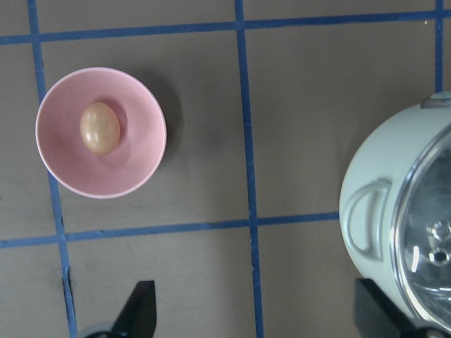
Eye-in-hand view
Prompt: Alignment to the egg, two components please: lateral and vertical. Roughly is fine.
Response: Before approaching the egg, the arm must first move 6 inches to the left and 3 inches up.

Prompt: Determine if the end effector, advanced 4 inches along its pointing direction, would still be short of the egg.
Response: Yep.

